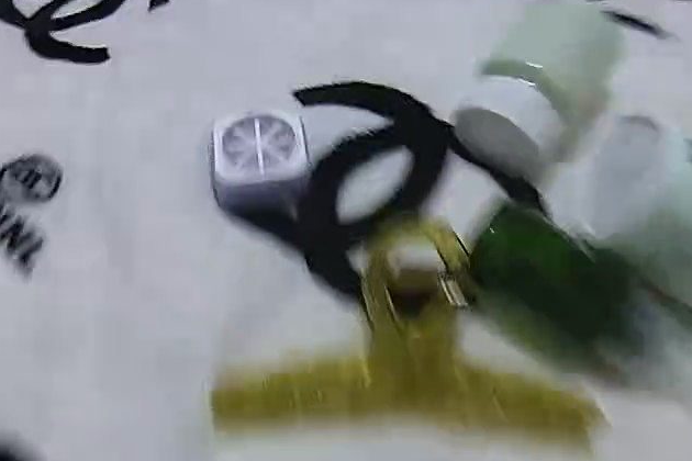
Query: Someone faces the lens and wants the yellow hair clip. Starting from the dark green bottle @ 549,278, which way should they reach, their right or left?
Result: Right
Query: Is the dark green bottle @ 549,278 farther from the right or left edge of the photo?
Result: Left
